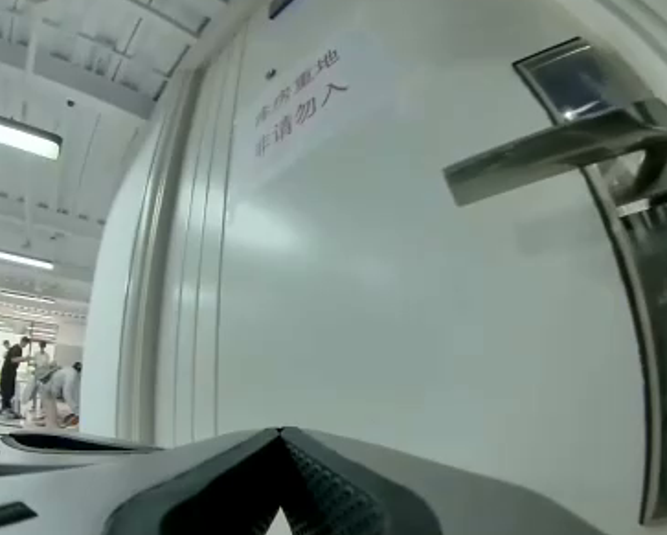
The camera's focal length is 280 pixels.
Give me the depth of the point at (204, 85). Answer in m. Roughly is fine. Roughly 0.80 meters
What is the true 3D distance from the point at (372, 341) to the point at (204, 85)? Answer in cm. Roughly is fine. Roughly 101 centimeters
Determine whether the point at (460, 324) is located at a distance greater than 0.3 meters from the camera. No
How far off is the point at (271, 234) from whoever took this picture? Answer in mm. Roughly 348 millimeters
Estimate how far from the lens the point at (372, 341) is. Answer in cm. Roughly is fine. Roughly 23 centimeters
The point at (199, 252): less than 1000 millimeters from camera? Yes
